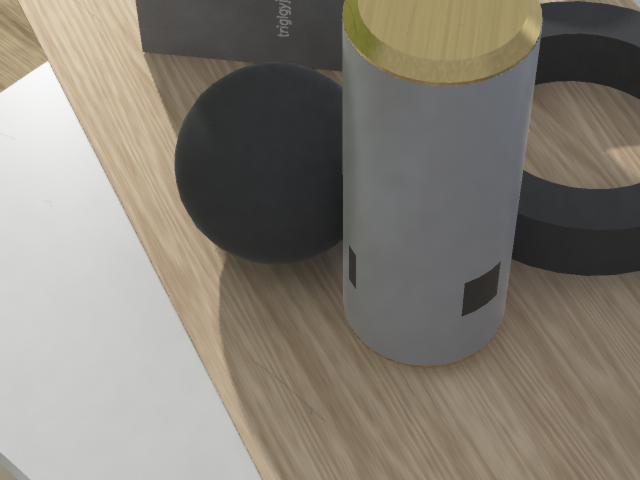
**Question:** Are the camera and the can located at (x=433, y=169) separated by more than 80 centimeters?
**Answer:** No

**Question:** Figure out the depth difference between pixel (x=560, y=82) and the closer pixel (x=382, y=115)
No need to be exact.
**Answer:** 17 centimeters

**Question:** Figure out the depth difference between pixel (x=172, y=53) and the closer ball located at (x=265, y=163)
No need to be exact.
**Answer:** 11 centimeters

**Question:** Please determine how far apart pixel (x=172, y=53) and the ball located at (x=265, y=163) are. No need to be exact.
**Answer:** 13 centimeters

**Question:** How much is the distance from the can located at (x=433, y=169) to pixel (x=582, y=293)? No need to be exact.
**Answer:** 12 centimeters

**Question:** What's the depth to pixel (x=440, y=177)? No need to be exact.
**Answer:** 41 centimeters

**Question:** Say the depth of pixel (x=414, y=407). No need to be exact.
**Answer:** 48 centimeters

